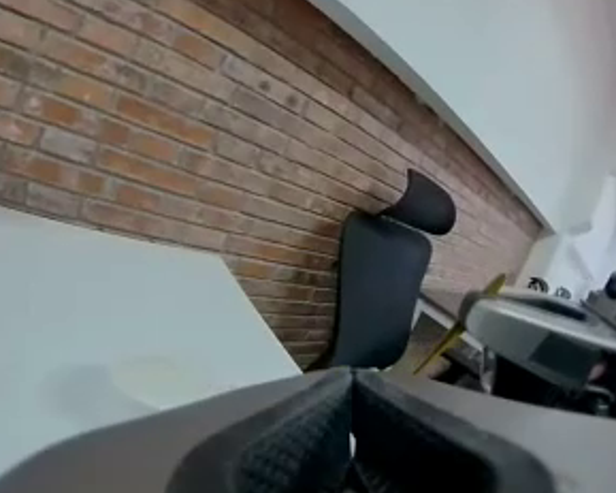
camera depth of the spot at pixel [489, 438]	6 cm
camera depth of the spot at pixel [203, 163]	76 cm
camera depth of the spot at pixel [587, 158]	214 cm
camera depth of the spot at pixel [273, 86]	76 cm
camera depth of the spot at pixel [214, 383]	44 cm
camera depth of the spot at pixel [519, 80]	110 cm
